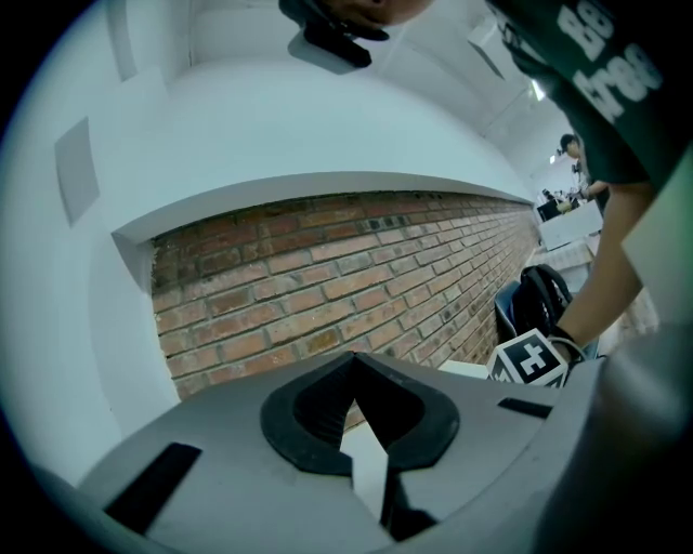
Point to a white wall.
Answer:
(130,216)

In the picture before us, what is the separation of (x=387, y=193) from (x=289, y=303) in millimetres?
559

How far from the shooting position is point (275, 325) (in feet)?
1.215

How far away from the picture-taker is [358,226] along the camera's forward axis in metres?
0.526

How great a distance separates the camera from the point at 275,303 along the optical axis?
385mm

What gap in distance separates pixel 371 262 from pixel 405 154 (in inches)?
18.05

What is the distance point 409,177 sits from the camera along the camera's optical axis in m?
0.520

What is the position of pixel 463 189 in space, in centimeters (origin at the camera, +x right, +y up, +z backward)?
(66.0, 48.8, -74.8)

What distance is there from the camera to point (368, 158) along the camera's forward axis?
1.460ft

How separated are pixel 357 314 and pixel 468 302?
51.8cm

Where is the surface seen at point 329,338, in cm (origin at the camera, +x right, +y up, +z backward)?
(-4.5, -16.0, -40.1)

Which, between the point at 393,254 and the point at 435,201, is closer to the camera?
the point at 393,254

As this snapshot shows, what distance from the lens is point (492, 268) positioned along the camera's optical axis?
753mm

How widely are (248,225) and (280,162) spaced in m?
0.196

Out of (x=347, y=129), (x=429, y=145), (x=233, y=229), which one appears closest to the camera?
(x=233, y=229)

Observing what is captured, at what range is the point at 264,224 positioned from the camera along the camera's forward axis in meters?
0.431

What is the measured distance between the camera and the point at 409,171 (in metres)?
0.497

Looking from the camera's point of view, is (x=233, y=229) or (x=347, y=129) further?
(x=347, y=129)
